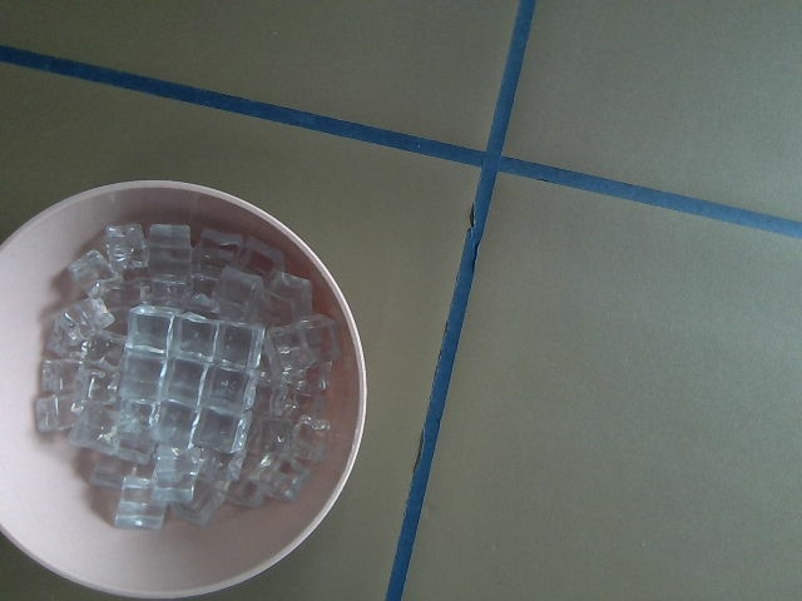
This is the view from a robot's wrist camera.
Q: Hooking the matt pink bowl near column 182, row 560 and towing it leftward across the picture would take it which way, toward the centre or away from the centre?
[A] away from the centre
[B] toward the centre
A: A
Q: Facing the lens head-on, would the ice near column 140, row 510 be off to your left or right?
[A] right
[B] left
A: A
